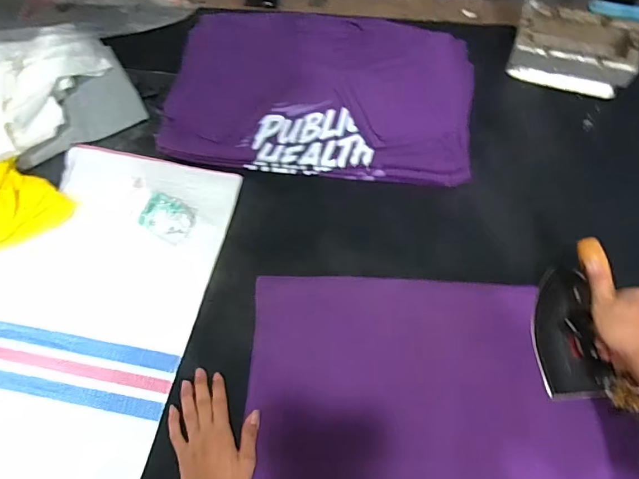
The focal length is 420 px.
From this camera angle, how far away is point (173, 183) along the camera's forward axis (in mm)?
770

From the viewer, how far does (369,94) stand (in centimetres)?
79.1

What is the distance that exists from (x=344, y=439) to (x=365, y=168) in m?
0.435

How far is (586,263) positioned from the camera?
54.1cm

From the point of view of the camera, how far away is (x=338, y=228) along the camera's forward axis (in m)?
0.689

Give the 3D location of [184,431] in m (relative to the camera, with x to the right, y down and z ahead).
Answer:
(-0.185, 0.264, 0.593)

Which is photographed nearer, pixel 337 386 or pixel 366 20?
pixel 337 386

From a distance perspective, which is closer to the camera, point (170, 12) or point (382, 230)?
point (382, 230)

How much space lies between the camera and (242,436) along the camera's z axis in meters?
0.583

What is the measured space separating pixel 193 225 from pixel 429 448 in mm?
517

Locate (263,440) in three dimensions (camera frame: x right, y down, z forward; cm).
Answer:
(-7.4, 27.4, 57.7)

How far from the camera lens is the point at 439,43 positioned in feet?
2.607

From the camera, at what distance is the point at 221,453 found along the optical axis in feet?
1.866

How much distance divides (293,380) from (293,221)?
261 mm

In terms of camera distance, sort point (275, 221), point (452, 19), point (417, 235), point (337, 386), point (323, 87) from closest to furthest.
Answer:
point (337, 386) → point (417, 235) → point (275, 221) → point (323, 87) → point (452, 19)

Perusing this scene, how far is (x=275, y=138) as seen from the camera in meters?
0.786

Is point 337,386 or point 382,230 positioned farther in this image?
point 382,230

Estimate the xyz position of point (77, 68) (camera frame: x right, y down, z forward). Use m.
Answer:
(-0.436, -0.310, 0.803)

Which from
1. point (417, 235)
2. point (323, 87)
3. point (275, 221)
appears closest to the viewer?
point (417, 235)

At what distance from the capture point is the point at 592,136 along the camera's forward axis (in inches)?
31.01

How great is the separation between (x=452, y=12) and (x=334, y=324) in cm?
80.0

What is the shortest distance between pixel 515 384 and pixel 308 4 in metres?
0.977

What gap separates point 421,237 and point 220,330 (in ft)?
1.122
